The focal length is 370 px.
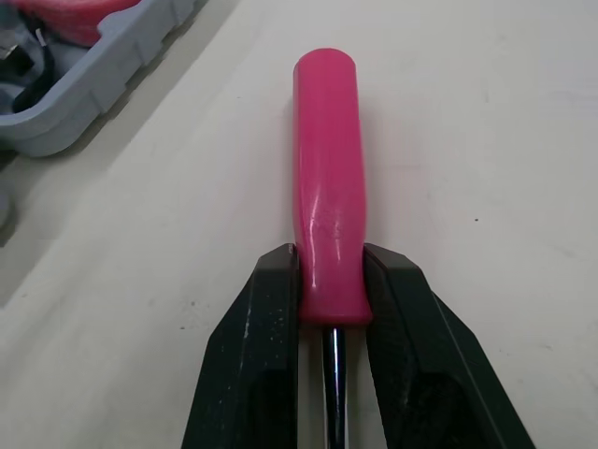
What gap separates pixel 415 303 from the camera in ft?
0.23

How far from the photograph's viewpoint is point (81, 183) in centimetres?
11.8

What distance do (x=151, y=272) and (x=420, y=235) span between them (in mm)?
76

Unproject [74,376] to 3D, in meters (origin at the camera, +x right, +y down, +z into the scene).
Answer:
(-0.055, 0.037, 0.091)

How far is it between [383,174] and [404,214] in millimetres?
15

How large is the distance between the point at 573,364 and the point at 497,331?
18 millimetres

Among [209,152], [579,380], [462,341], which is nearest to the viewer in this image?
[462,341]

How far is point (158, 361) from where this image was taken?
0.09 meters

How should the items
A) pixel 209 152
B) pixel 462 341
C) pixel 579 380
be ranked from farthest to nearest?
pixel 209 152 → pixel 579 380 → pixel 462 341

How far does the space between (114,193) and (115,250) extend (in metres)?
0.02

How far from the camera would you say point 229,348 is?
0.204ft

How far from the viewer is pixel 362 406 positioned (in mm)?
86

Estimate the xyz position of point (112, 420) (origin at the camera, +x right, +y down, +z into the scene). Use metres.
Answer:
(-0.043, 0.045, 0.086)

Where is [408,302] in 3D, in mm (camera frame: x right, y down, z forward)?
(21, 14, 69)

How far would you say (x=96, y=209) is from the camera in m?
0.11

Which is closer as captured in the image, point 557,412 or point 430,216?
point 557,412

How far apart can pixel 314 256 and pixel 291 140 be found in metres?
0.05

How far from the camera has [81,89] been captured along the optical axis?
0.12 meters

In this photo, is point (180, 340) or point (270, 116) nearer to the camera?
point (180, 340)

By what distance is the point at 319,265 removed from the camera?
8.7 centimetres

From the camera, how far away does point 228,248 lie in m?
0.10

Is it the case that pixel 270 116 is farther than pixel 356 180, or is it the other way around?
pixel 270 116

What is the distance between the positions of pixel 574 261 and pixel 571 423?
41 mm
